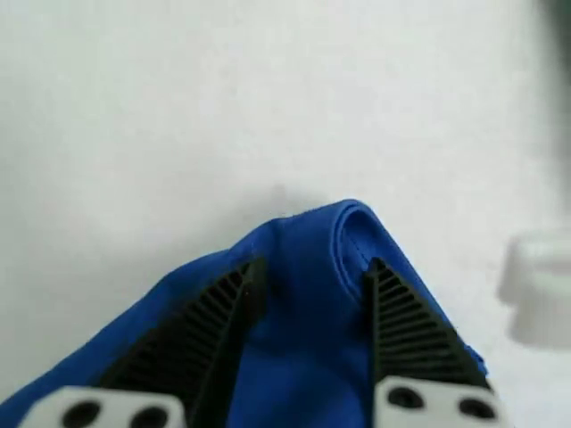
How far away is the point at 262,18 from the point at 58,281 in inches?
5.12

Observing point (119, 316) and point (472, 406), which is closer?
point (472, 406)

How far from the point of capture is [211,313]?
0.10 m

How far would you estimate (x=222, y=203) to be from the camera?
0.515 ft

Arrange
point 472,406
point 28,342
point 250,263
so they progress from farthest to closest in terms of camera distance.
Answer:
point 28,342 → point 250,263 → point 472,406

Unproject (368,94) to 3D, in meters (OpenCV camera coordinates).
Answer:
(0.032, -0.047, 0.158)

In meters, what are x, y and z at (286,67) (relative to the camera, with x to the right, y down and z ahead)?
(0.001, -0.058, 0.159)

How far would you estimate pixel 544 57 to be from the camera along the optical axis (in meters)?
0.16

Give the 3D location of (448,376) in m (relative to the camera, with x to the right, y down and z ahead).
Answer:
(0.034, 0.034, 0.084)

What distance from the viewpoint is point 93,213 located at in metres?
0.16

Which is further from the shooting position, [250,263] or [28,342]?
[28,342]

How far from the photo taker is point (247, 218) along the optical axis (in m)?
0.16

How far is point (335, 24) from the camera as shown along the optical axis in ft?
0.53

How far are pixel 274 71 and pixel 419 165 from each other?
6.8cm

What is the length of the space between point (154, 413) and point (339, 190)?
10.5cm

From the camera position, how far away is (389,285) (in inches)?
4.51

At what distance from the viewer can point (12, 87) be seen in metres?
0.16

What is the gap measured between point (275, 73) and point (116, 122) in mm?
65

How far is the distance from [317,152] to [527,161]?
0.266ft

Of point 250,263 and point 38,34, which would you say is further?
point 38,34

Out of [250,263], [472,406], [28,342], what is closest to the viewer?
[472,406]

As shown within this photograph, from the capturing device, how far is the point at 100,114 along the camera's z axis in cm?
16.0

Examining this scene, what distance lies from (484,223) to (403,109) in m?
0.05
